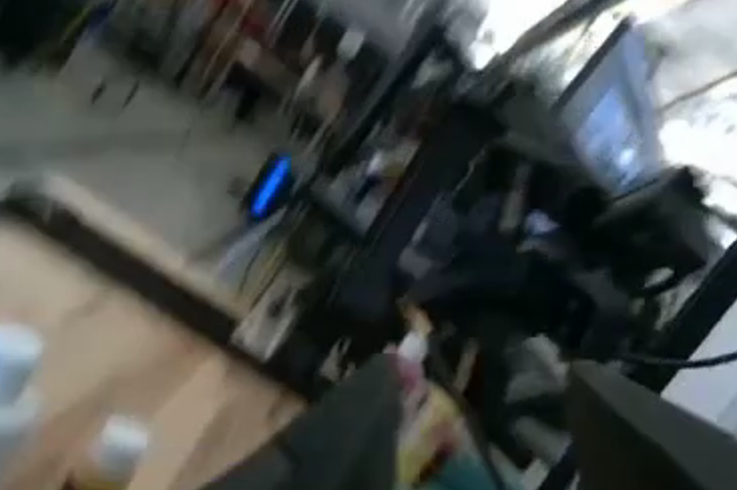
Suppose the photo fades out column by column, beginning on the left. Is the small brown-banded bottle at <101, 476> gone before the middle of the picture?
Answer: Yes.
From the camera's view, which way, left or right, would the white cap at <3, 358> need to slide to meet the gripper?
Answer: Right.
